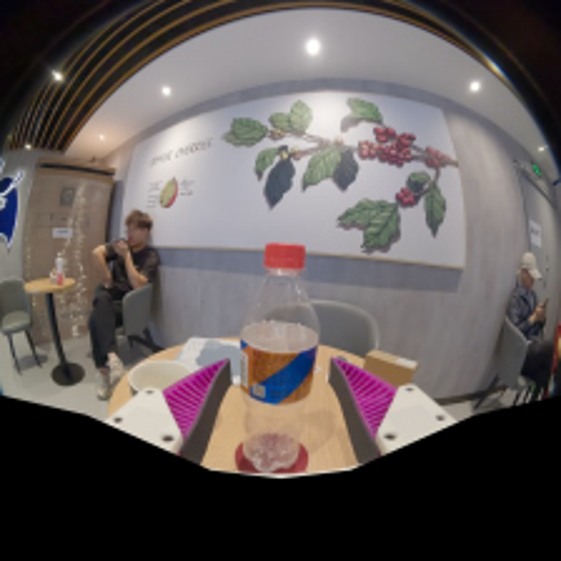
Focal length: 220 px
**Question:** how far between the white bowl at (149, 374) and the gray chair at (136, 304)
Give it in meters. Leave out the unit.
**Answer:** 1.531

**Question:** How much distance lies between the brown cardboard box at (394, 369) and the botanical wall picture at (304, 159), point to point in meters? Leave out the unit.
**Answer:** 1.290

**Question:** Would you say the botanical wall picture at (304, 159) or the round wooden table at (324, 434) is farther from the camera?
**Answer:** botanical wall picture

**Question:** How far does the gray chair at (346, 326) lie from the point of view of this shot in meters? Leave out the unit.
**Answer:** 1.110

